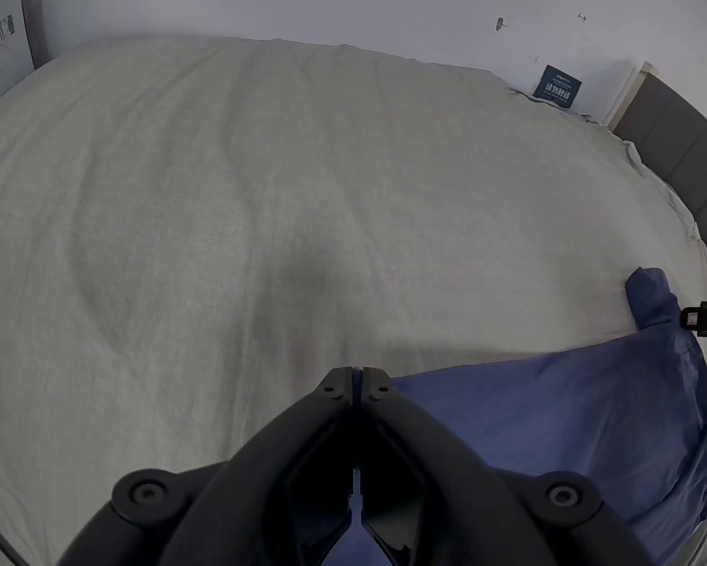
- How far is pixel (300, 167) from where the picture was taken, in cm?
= 30.9
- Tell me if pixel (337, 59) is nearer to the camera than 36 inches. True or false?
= True.
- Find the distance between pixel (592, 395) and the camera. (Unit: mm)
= 233
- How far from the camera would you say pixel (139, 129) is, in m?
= 0.300
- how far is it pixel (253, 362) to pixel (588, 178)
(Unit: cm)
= 63.7
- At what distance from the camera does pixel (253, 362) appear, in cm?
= 20.5
